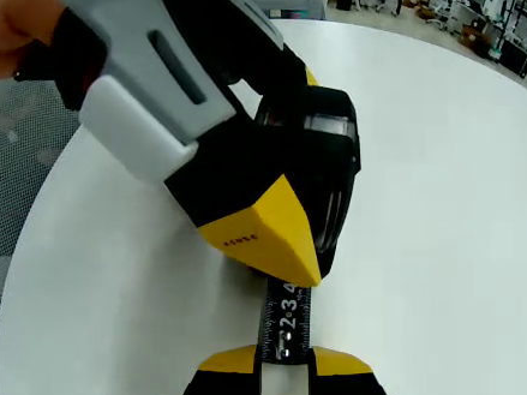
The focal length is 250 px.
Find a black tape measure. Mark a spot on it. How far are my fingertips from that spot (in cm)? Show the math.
Where the fingertips would meet: pixel (296, 343), depth ≈ 12.5 cm
Black tape measure: pixel (282, 342), depth ≈ 10.9 cm
Ahead = object depth − fingertip depth = 10.9 − 12.5 = -1.6 cm
Right of the fingertips ≈ -0.7 cm
Down from the fingertips ≈ -0.8 cm
Distance = √(ahead² + right² + down²) = √((-1.6)² + (-0.7)² + (-0.8)²) = 1.9 cm
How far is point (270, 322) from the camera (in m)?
0.114
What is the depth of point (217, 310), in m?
0.134
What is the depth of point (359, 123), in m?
0.210
